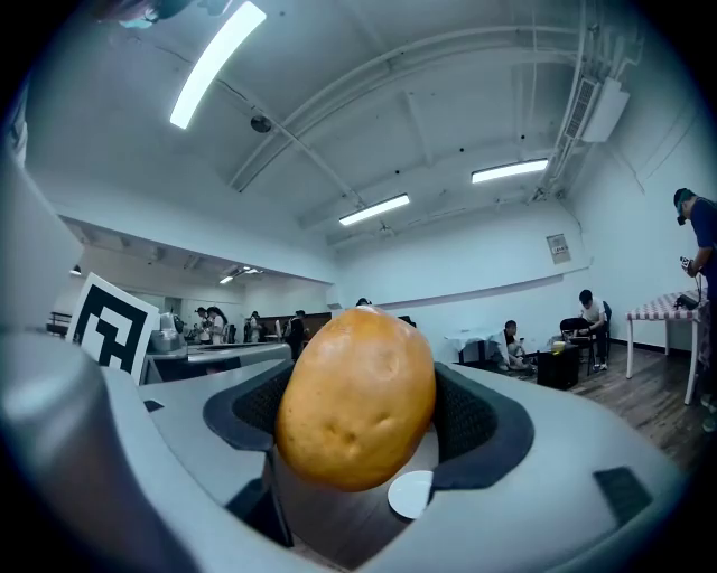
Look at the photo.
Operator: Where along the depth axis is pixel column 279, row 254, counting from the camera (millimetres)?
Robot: 3310 millimetres
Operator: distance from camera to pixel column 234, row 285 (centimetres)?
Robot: 684.8 centimetres
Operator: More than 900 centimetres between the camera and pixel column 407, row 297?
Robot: no
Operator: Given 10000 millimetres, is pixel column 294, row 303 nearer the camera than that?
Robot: yes
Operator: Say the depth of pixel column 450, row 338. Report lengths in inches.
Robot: 100.0 inches
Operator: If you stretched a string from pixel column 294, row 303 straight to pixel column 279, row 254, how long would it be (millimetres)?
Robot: 2856 millimetres
